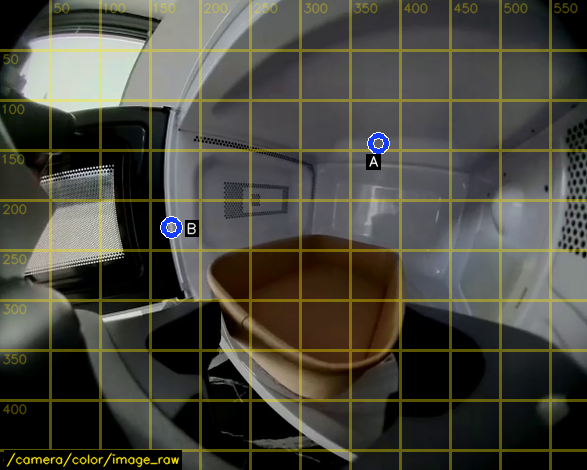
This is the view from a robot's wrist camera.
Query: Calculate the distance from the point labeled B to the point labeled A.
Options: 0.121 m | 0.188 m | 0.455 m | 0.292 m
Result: 0.292 m
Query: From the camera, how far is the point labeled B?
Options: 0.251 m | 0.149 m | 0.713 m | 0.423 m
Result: 0.149 m
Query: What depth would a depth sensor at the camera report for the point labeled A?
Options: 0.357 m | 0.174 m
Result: 0.174 m
